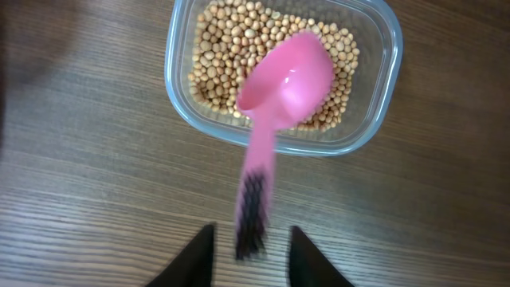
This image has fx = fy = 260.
Operator: Find the offset of the container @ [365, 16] from the fingertip point, expressed in the gripper frame.
Robot: right by 7.9 cm, up by 7.7 cm, forward by 13.1 cm
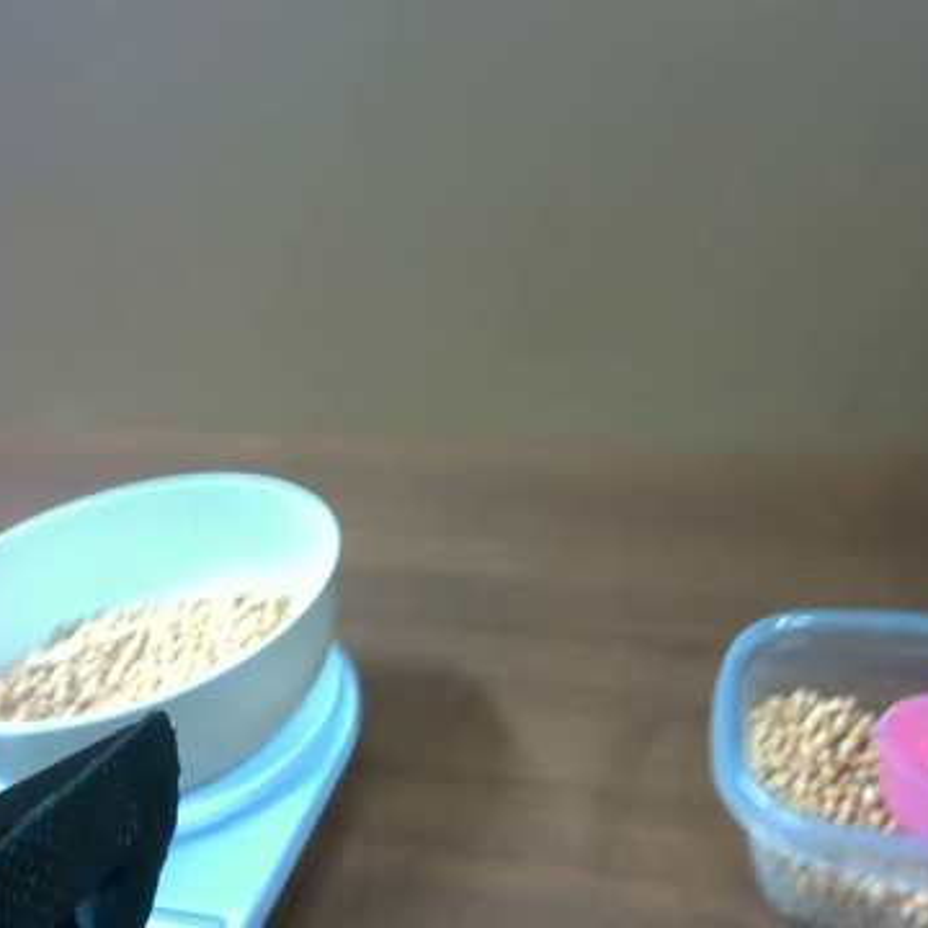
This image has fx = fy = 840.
Operator: Find the offset of the container @ [844, 875] from the fingertip point, expressed in the gripper frame.
Robot: right by 8.5 cm, down by 16.4 cm, forward by 12.0 cm
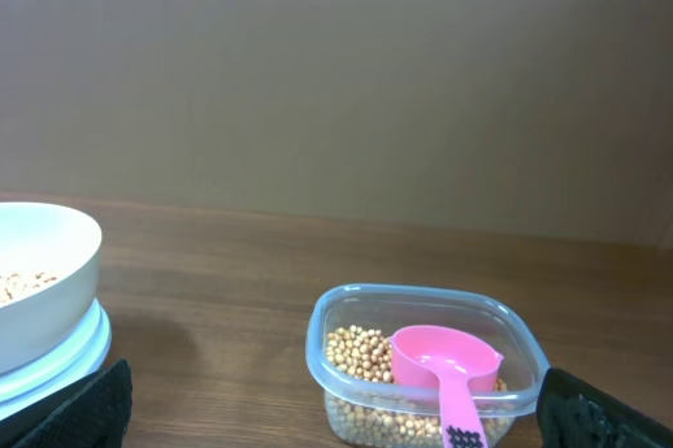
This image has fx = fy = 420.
Operator: Find the offset of the container @ [370, 408] from the fingertip point, expressed in the gripper frame.
Robot: right by 2.1 cm, down by 14.0 cm, forward by 12.4 cm
